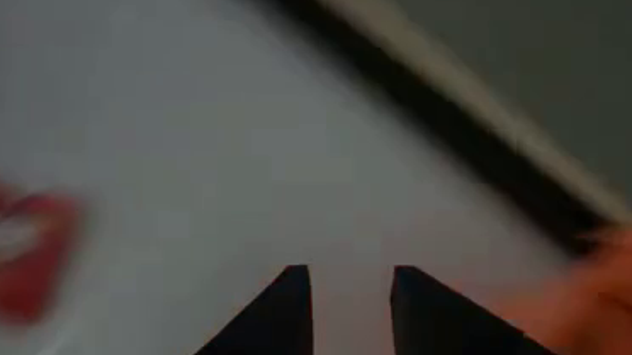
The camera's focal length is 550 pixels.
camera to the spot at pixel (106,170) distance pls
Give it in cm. 27.0
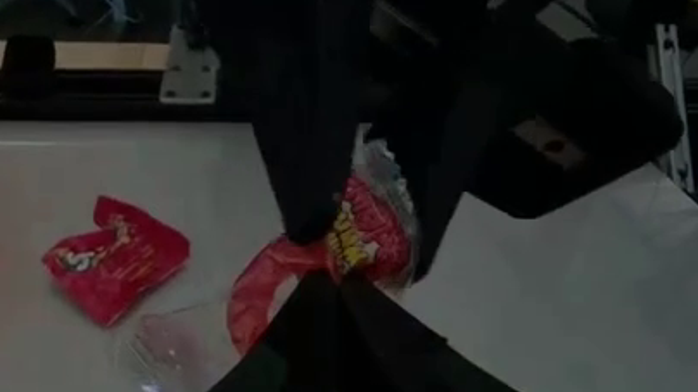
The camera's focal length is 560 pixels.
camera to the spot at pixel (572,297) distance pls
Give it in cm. 38.1
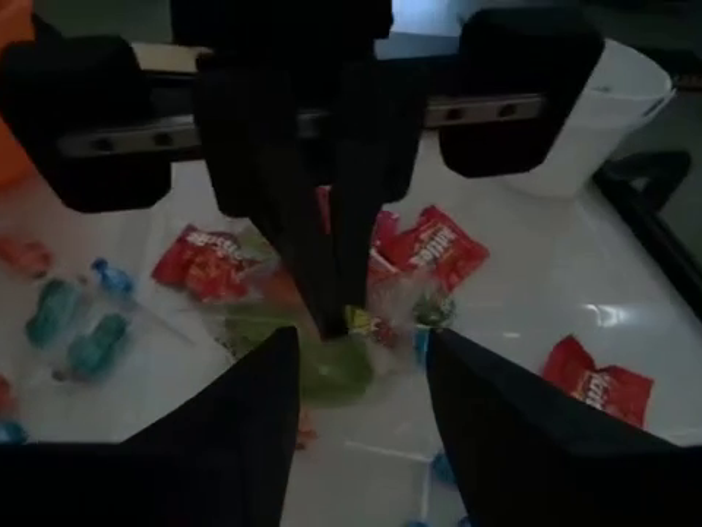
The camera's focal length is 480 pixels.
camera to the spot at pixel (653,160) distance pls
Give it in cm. 51.1
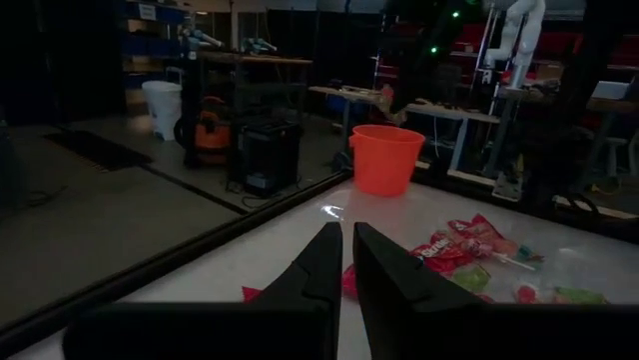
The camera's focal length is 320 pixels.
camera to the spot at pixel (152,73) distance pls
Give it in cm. 403.7
